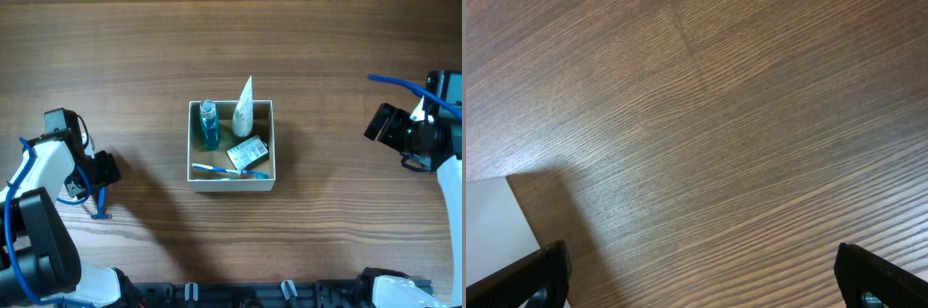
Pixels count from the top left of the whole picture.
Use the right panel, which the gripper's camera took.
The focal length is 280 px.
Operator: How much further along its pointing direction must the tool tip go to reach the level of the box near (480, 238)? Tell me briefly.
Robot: 120 mm or so.
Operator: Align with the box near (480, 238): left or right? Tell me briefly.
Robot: left
